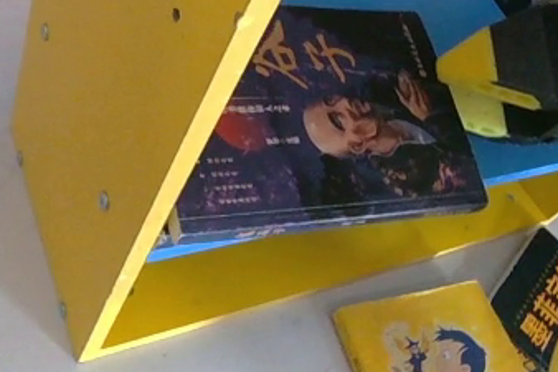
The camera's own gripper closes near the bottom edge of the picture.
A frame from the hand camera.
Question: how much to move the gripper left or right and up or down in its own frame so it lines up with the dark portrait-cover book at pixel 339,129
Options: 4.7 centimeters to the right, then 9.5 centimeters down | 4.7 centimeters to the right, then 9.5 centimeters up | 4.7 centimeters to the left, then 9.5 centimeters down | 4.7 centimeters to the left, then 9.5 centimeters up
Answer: 4.7 centimeters to the right, then 9.5 centimeters down

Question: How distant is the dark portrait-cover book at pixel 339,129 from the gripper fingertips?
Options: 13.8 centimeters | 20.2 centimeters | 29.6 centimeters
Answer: 29.6 centimeters

